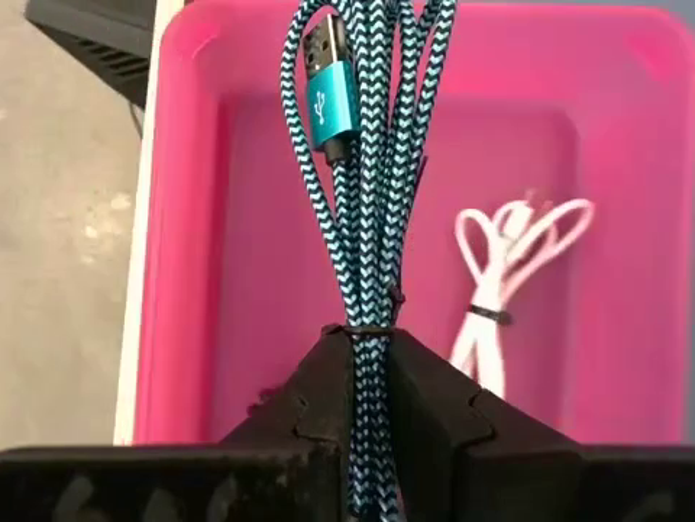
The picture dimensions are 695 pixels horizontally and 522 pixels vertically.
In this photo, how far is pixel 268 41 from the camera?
0.194 m

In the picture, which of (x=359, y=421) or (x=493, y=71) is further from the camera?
(x=493, y=71)

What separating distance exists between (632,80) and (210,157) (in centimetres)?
17.8

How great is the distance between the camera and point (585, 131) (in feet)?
0.733

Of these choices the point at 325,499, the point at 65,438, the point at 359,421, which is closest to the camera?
the point at 325,499

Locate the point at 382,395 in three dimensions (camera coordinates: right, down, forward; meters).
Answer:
(0.007, 0.026, 0.090)

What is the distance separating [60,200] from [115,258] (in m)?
0.212

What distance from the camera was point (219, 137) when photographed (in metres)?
0.221

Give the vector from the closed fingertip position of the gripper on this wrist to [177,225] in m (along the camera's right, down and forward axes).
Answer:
(-0.075, -0.035, 0.081)

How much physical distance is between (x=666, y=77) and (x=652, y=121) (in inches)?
0.62

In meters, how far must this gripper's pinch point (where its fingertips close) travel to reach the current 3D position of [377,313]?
0.013

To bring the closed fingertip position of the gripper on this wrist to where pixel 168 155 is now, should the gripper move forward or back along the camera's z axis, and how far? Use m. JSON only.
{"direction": "forward", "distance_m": 0.073}

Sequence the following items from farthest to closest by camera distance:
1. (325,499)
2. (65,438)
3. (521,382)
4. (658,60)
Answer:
1. (65,438)
2. (521,382)
3. (658,60)
4. (325,499)

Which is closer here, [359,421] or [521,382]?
[359,421]

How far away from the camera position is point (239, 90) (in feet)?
0.720

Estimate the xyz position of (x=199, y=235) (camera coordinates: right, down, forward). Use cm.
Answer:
(-6.8, -1.2, 21.0)

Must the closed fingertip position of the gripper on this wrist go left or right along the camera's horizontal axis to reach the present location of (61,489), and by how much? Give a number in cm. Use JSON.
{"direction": "left", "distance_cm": 2.6}

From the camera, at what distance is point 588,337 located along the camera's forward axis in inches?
8.81

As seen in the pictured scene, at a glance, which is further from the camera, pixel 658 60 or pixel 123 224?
pixel 123 224

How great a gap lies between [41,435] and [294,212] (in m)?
1.256

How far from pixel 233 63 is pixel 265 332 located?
4.99 inches

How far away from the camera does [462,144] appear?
0.231 meters

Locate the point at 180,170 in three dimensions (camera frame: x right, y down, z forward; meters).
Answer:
(-0.069, -0.037, 0.189)

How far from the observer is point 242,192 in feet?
0.769

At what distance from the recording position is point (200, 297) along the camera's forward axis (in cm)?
21.8

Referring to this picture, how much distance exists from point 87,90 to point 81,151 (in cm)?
15.6

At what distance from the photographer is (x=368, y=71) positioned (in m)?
0.102
